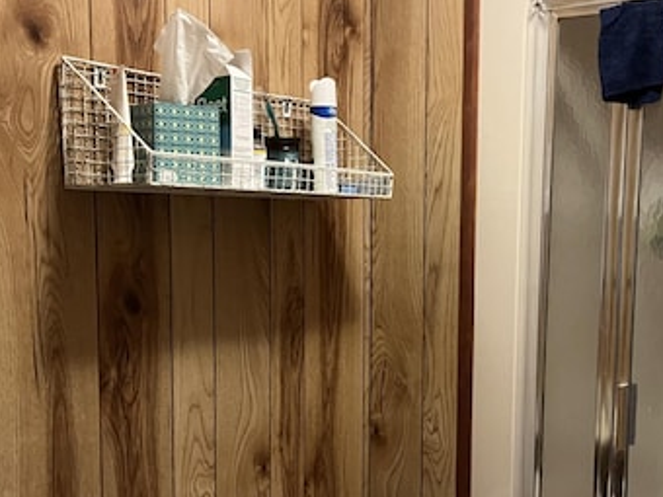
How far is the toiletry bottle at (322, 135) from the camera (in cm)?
171.9
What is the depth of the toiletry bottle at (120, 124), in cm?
141.2
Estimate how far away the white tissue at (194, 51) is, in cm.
150.0
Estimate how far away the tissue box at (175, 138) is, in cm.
145.9
